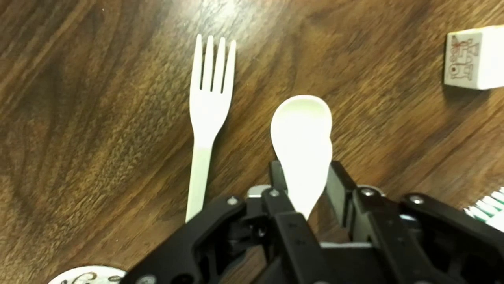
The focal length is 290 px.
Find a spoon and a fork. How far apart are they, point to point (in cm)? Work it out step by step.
Spoon: at (301, 121), depth ~ 17.9 cm
Fork: at (209, 96), depth ~ 17.2 cm
Gap in the image plane ~ 5.8 cm
Depth gap = 17.9 - 17.2 = 0.7 cm
Distance = sqrt(gap in the image plane**2 + depth gap**2) = sqrt(5.8**2 + 0.7**2) = 5.8 cm
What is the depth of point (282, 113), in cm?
18.0
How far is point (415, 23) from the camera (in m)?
0.171
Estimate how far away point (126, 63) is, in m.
0.169
